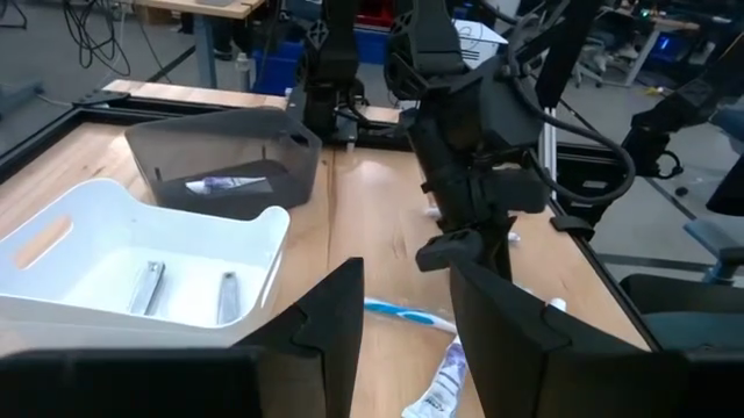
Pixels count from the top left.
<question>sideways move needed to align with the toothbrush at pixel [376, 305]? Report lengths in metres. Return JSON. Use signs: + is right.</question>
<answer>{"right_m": -0.01}</answer>
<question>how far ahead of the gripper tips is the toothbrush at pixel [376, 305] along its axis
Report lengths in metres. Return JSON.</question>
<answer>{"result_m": 0.22}</answer>
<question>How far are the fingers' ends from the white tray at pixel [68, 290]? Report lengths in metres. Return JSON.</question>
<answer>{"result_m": 0.36}</answer>
